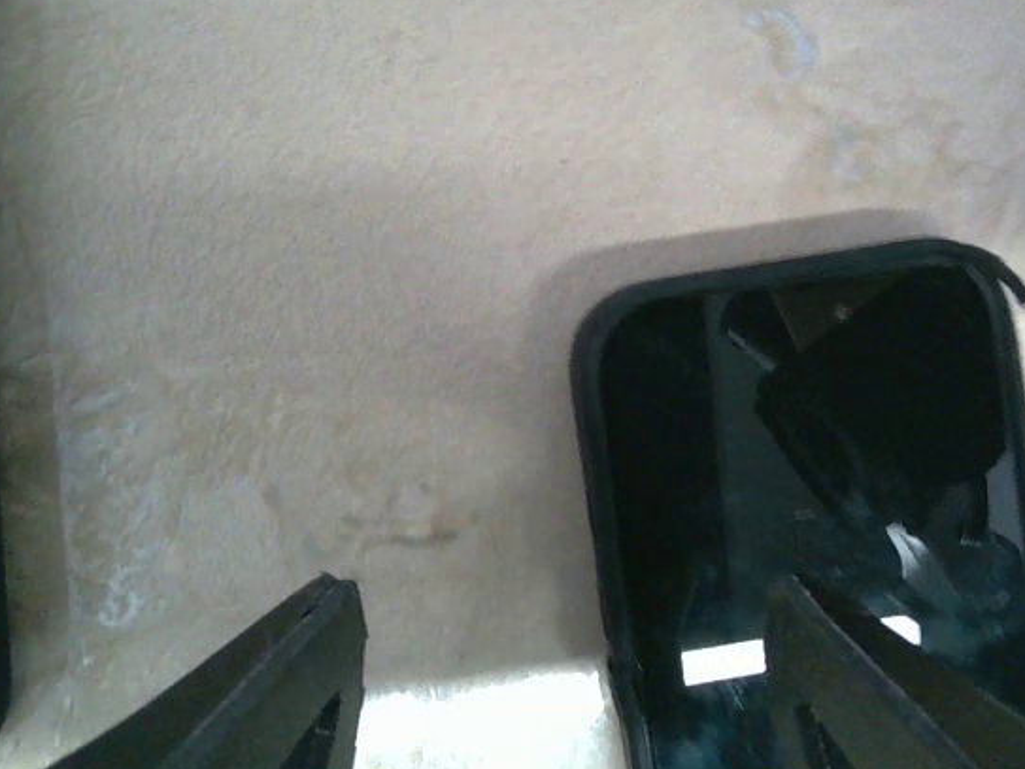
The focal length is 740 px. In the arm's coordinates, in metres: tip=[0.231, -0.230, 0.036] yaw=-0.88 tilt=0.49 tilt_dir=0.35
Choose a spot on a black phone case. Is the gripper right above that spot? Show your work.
Black phone case: at (993, 276)
Where the gripper would land: (533, 561)
Gap right in the picture: about 0.078 m
Gap up in the picture: about 0.047 m
Picture right, in the arm's axes = (cos(yaw), sin(yaw)) = (cos(-0.88), sin(-0.88)) = (0.637, -0.771)
Picture up, in the arm's axes = (-sin(yaw), cos(yaw)) = (0.771, 0.637)
Move = gap right * picture right + gap up * picture up = 0.078 * (0.637, -0.771) + 0.047 * (0.771, 0.637) = (0.086, -0.030) m
Target = tip + move = (0.231, -0.230) + (0.086, -0.030) = (0.317, -0.260) m
Length of the move = sqrt(0.086^2 + (-0.030)^2) = 0.091 m
Lined up (within 0.02 m)? 0.091 >= 0.02, so no
